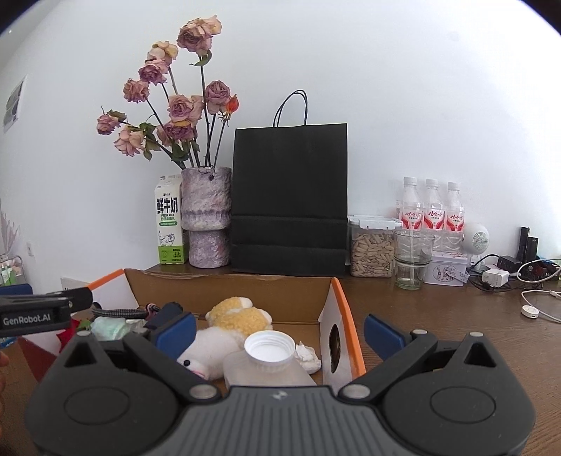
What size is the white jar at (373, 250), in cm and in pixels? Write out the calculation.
Actual size ≈ 13.1 cm
Opposite edges: (373, 277), (375, 216)
Size in the image = √((375 − 373)² + (277 − 216)²) = 61 px
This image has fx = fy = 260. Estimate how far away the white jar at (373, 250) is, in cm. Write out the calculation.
Depth = focal length × actual size ÷ size in the image = 260 × 13.1 ÷ 61 = 55.8 cm
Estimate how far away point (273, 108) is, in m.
0.595
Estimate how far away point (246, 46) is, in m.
0.561
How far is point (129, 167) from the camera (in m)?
0.718
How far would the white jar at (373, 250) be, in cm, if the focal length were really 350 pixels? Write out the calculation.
Depth = focal length × actual size ÷ size in the image = 350 × 13.1 ÷ 61 = 75.2 cm
